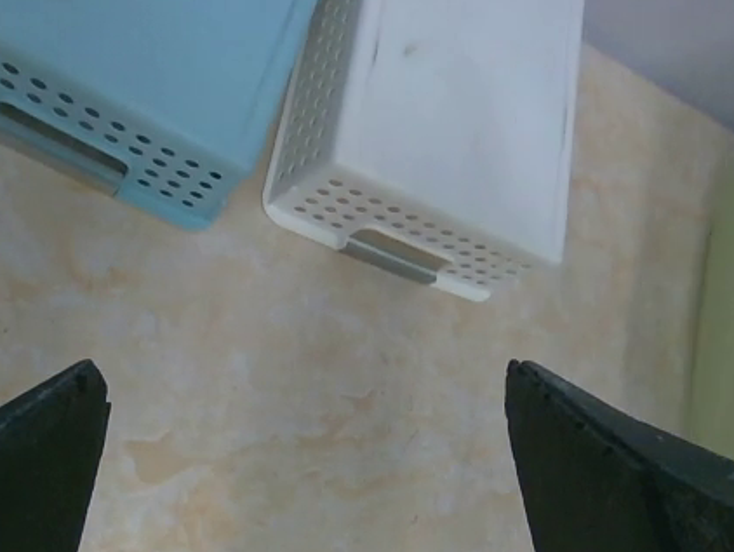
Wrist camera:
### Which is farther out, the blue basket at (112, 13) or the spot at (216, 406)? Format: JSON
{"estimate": "spot at (216, 406)"}

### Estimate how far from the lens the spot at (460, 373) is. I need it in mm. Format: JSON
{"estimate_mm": 526}

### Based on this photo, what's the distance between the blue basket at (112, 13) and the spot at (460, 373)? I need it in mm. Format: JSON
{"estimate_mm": 345}

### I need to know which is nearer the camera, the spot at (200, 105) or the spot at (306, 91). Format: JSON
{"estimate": "spot at (200, 105)"}

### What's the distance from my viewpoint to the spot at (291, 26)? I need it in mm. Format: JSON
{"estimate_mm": 400}

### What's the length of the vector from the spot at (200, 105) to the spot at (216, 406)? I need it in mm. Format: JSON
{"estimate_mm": 182}

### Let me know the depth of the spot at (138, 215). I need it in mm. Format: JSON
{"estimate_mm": 413}

